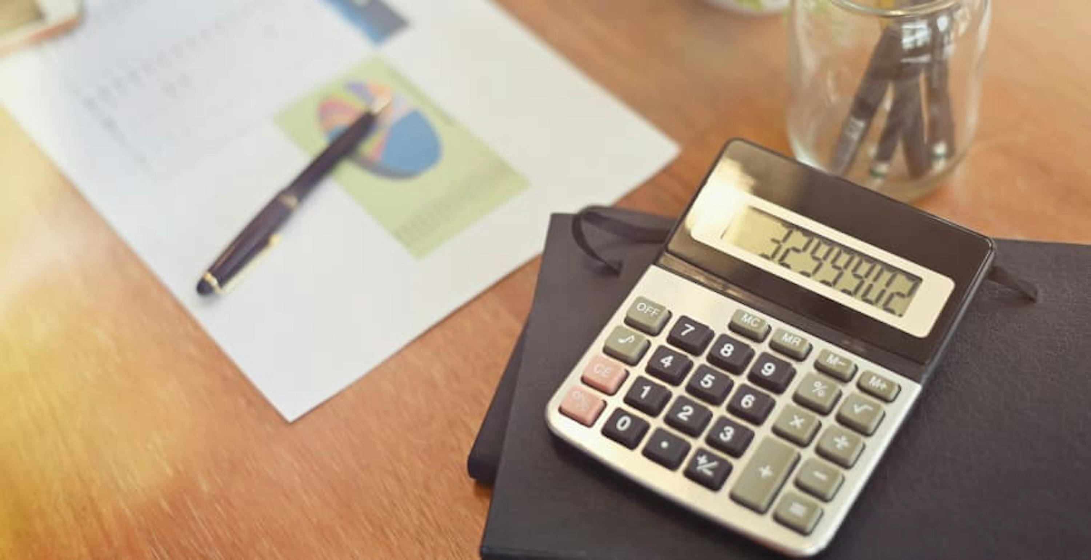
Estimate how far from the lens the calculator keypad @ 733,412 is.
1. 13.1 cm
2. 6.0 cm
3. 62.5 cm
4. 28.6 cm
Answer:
3.
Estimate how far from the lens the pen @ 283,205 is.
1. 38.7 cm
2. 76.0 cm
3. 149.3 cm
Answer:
2.
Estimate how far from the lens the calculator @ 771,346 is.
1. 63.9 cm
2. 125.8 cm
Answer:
1.
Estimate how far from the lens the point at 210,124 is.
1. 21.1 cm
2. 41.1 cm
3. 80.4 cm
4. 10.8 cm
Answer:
3.
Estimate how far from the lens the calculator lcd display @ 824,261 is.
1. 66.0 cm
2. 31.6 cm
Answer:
1.
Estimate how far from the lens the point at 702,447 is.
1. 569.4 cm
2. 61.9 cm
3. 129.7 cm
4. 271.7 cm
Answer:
2.
